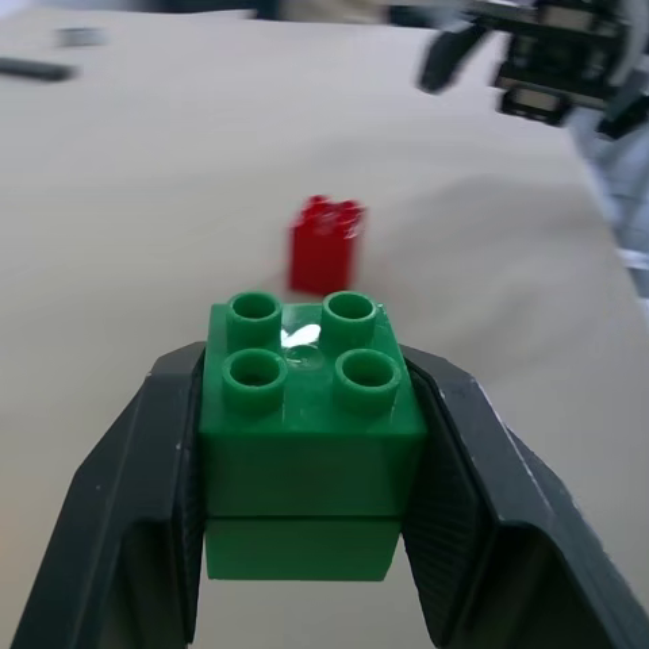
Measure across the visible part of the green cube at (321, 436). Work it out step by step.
Physical size ≈ 2.9 cm
Edge pixels: (202, 436), (425, 436)
Size in the image = 425 - 202 = 223 px
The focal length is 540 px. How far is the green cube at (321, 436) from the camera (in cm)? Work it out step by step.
Distance = focal length × physical size / size in the image = 540 × 2.9 / 223 = 7.0 cm
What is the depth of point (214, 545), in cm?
8.2
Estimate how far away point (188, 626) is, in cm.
6.5
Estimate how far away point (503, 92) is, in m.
0.29
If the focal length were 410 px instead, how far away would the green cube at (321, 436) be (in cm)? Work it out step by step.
Distance = focal length × physical size / size in the image = 410 × 2.9 / 223 = 5.3 cm
